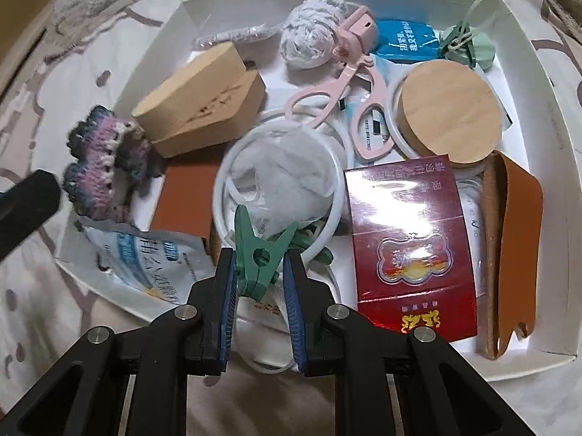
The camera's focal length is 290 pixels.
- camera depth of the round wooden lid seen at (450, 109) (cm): 13.1
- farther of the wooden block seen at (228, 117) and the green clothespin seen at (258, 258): wooden block
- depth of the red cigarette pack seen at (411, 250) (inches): 4.3
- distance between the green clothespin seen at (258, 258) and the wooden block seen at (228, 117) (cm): 8.1
